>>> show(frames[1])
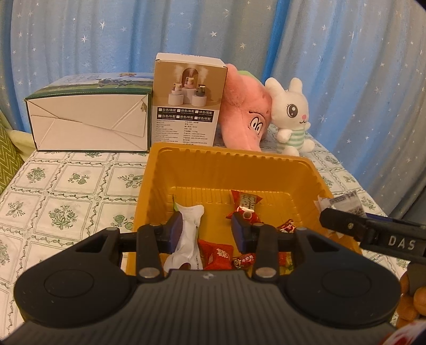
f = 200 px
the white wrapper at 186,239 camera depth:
22.3 cm
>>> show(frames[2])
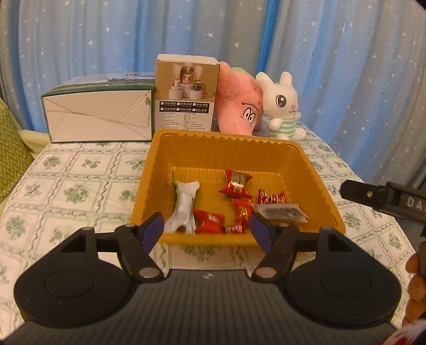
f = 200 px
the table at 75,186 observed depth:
29.6 cm
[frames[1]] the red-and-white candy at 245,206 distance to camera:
26.6 cm
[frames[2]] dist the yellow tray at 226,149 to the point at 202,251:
18.9 cm
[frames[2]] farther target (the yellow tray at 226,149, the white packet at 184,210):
the yellow tray
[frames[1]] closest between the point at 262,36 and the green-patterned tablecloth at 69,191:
the green-patterned tablecloth at 69,191
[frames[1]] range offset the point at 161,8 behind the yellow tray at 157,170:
22.7 cm
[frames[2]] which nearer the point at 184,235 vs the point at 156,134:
the point at 184,235
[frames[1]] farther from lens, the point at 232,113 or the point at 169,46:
the point at 169,46
